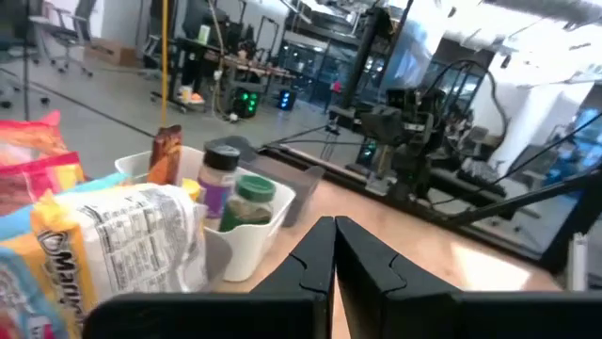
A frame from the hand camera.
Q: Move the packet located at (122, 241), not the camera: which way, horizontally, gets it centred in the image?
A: right
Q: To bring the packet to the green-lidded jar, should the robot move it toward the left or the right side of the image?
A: right
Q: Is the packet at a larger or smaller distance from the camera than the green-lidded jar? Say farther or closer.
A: closer
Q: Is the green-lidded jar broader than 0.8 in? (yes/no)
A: Yes.
